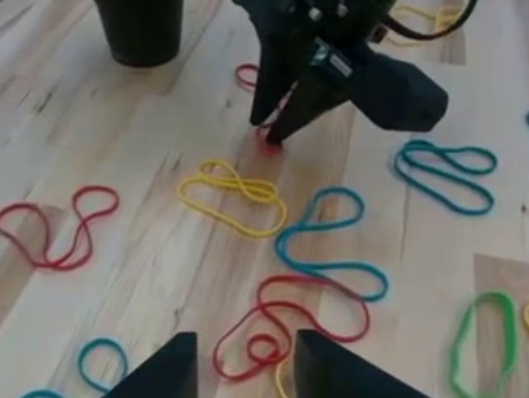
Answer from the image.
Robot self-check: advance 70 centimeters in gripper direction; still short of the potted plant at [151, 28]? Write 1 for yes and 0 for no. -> 0
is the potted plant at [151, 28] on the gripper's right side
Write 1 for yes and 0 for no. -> 0
